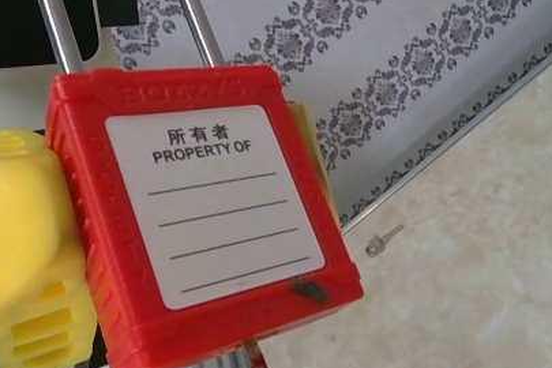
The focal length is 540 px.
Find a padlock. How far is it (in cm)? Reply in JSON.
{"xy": [214, 241], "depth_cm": 7.9}
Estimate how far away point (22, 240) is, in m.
0.08
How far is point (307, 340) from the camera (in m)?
0.61
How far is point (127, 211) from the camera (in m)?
0.07
